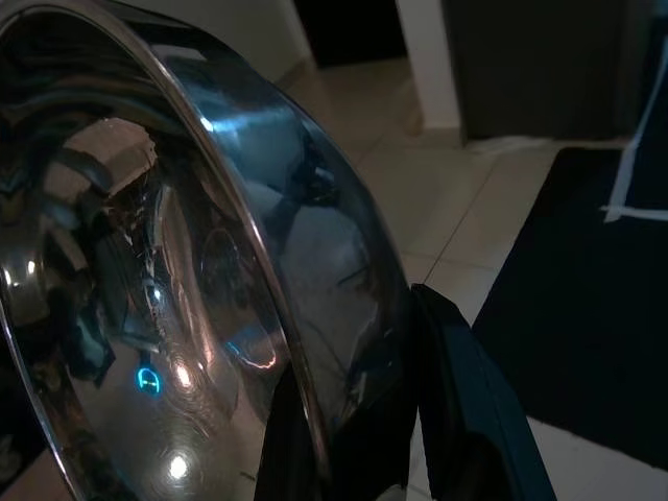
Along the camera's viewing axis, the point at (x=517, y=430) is 0.065m out.
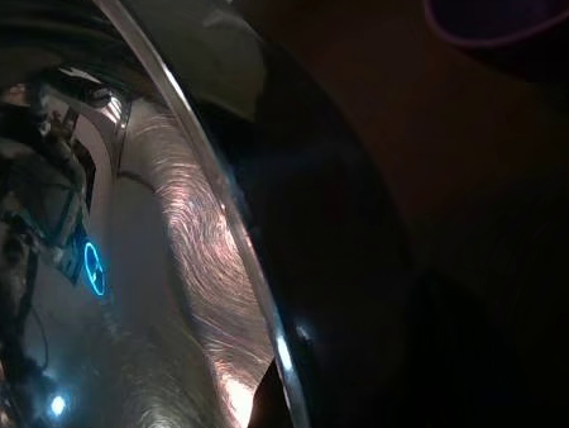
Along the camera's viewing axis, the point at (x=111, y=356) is 0.184m out.
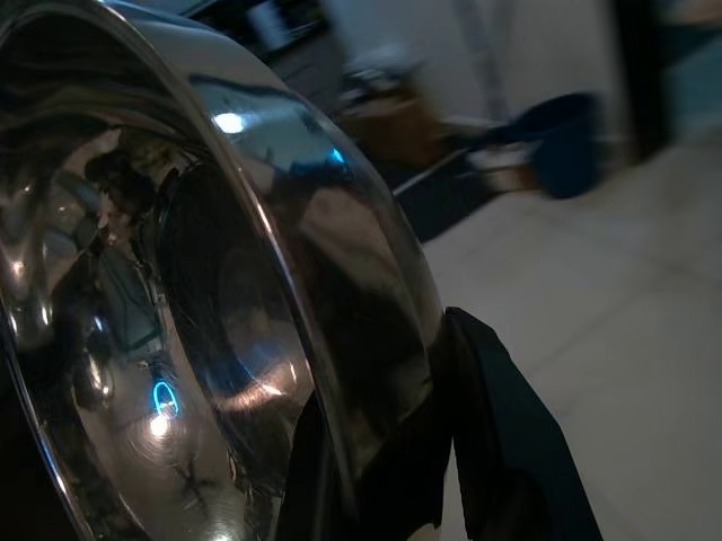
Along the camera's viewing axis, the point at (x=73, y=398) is 0.175m out.
